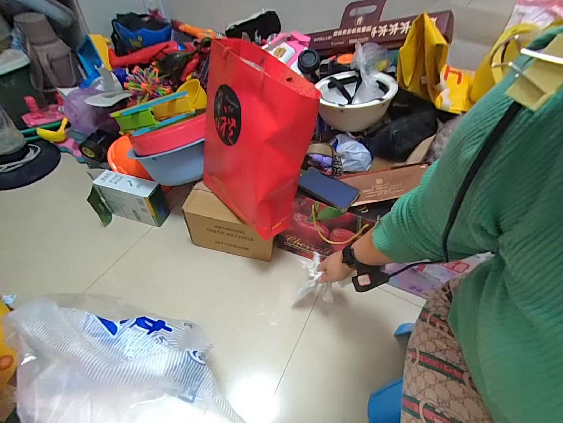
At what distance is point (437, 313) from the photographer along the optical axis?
414 millimetres

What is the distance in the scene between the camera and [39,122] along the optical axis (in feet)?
3.677

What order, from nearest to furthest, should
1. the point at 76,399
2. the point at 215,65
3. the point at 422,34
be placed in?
the point at 76,399 → the point at 215,65 → the point at 422,34

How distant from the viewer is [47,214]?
1.028 m

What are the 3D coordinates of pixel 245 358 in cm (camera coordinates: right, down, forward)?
(-10.8, 43.7, 82.3)

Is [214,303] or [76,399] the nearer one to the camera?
[76,399]

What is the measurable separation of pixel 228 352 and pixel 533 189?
0.842 m

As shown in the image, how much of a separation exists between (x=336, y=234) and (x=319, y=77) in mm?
520

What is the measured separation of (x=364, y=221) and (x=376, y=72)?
44.3cm

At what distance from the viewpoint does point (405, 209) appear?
385 millimetres

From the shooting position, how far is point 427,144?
0.768m

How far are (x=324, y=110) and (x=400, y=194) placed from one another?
0.298 meters

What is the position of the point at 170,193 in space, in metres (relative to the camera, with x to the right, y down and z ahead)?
(-0.382, -0.062, 0.946)

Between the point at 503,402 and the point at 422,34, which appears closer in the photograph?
the point at 503,402

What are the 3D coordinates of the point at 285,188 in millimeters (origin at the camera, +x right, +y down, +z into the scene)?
(8, -51, 622)

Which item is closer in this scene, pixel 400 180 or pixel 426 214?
pixel 426 214

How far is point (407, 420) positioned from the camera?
1.112 feet

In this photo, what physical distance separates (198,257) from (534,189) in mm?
858

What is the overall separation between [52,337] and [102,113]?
0.866 metres

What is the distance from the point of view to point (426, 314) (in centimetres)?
43.4

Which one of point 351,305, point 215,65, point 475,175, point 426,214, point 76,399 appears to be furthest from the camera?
point 351,305

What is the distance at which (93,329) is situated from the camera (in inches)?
16.33

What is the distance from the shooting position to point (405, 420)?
34.2cm
